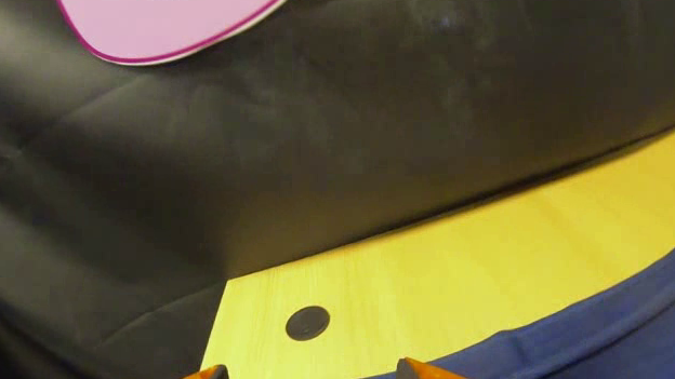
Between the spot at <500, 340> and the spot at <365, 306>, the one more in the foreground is the spot at <500, 340>.
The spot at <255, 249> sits 51 cm from the camera.
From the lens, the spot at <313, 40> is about 37 cm away.
